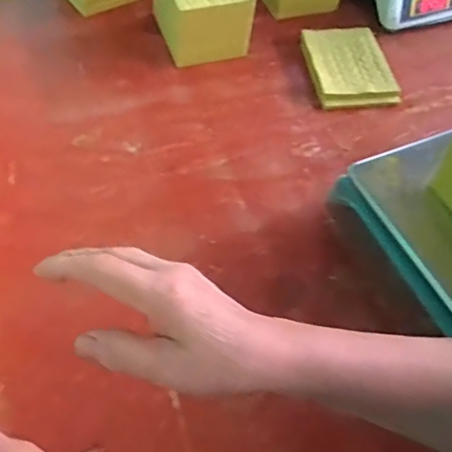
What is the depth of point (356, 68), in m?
0.800
